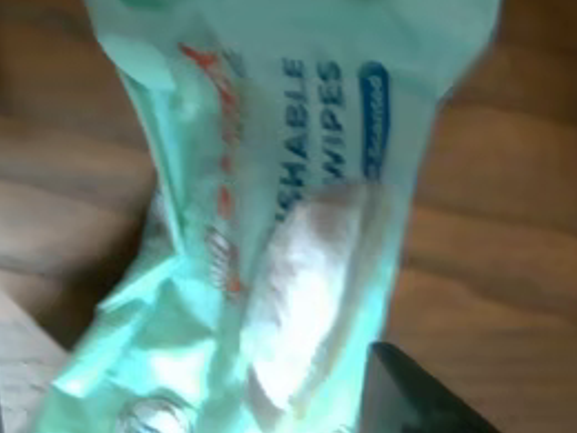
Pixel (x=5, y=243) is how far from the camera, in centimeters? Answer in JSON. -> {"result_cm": 13.3}
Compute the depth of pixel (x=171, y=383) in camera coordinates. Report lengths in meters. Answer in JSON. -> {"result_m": 0.106}
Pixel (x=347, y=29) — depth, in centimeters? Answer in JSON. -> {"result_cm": 10.5}
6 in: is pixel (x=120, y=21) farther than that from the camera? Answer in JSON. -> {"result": false}
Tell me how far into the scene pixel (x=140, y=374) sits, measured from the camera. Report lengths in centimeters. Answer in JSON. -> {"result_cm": 10.5}
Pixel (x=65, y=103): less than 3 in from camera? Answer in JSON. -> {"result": false}
